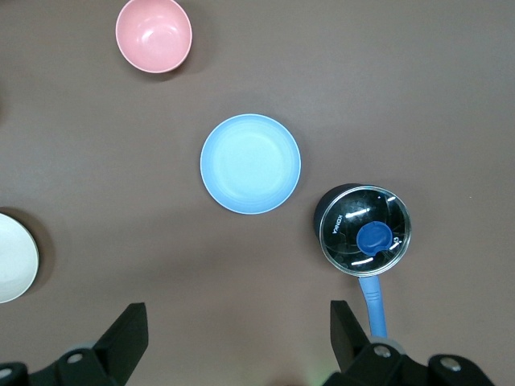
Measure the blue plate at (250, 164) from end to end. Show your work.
Physical span ≈ 20.2 cm
Edges: (199, 164), (301, 164)
Span in the image = 301 - 199 = 102 px
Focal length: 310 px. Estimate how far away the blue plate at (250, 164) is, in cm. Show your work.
Depth = focal length · physical span / span in the image = 310 · 20.2 / 102 = 61.4 cm
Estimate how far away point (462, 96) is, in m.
0.623
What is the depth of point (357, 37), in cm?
60.7
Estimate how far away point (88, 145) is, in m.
0.632
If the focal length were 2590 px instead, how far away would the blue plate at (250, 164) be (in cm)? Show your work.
Depth = focal length · physical span / span in the image = 2590 · 20.2 / 102 = 512.9 cm
